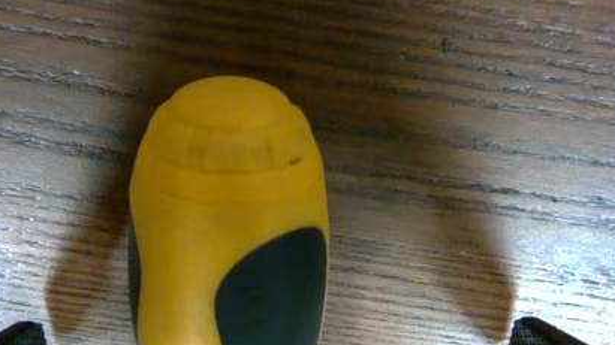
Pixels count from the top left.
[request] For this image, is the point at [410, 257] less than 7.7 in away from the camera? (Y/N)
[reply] Y.
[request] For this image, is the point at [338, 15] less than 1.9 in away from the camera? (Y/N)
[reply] N.
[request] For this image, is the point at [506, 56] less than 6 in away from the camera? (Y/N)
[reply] Y.
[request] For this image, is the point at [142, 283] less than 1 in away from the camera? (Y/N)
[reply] N.
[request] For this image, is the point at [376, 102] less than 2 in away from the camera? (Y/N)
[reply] N.
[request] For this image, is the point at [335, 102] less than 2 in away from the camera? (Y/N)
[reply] N.
